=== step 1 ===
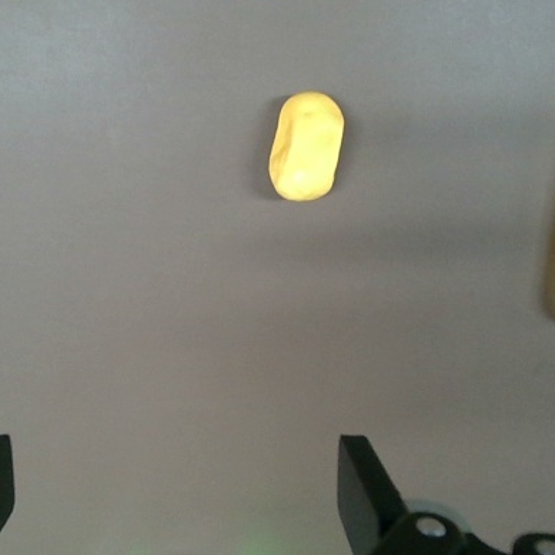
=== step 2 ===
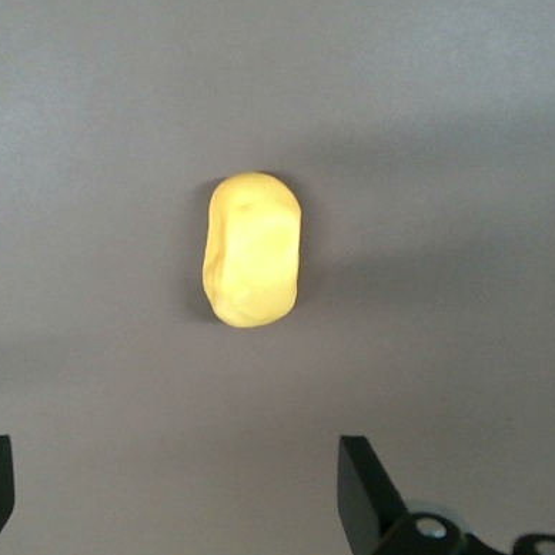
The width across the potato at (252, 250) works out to 54 millimeters.
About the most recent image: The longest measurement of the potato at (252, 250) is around 89 millimeters.
